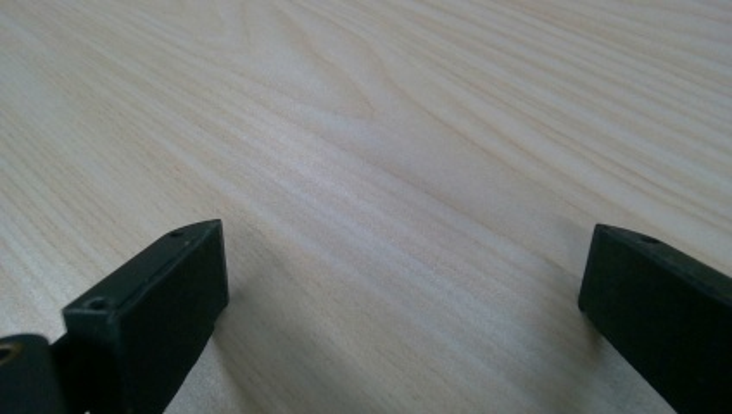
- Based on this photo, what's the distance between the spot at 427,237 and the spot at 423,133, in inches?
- 1.5 inches
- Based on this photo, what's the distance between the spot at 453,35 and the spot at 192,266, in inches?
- 5.0 inches
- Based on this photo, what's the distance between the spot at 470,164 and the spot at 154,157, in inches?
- 4.1 inches
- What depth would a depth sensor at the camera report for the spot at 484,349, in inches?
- 3.7 inches
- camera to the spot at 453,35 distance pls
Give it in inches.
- 5.7 inches
